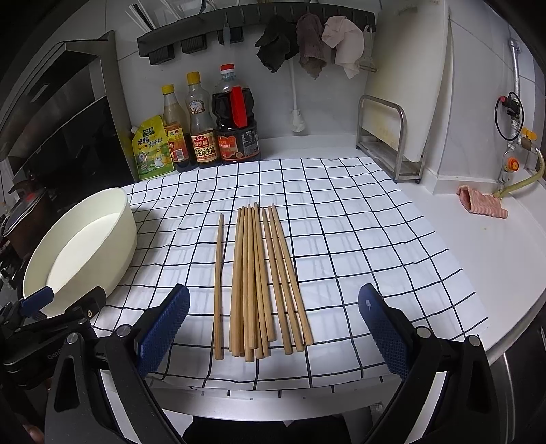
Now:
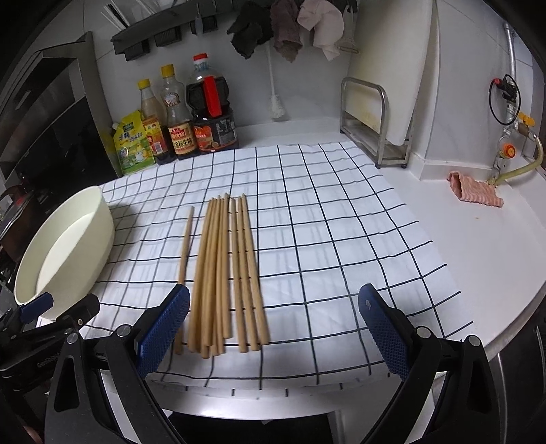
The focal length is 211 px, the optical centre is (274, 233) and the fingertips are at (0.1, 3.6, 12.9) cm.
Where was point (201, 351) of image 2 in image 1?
[244, 355]
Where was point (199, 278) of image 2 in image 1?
[238, 283]
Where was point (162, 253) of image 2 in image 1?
[193, 258]
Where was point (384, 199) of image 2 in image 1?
[404, 212]
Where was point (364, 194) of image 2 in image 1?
[386, 207]
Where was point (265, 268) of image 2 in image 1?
[303, 274]
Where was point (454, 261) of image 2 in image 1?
[467, 267]
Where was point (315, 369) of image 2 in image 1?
[358, 365]
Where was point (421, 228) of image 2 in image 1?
[439, 238]
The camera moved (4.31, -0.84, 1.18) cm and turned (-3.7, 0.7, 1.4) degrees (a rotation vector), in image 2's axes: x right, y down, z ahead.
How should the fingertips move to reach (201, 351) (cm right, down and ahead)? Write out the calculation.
Same point in image 1: (244, 355)
Lens distortion: too large to triangulate
Depth by eye ≈ 17.3 cm
Right of the camera ≈ -7.1 cm
Down from the camera ≈ 11.5 cm
From the fingertips = (right, down, depth) − fingertips = (-7.1, 11.5, 17.3) − (0.1, 3.6, 12.9) = (-7.2, 7.9, 4.4) cm
Would closing now pinch that exact spot? no
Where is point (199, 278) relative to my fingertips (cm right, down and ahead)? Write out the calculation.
Same point in image 1: (238, 283)
Lens distortion: too large to triangulate
Depth by eye ≈ 23.4 cm
Right of the camera ≈ -8.8 cm
Down from the camera ≈ 5.3 cm
From the fingertips = (right, down, depth) − fingertips = (-8.8, 5.3, 23.4) − (0.1, 3.6, 12.9) = (-8.9, 1.7, 10.5) cm
Would closing now pinch that exact spot? no
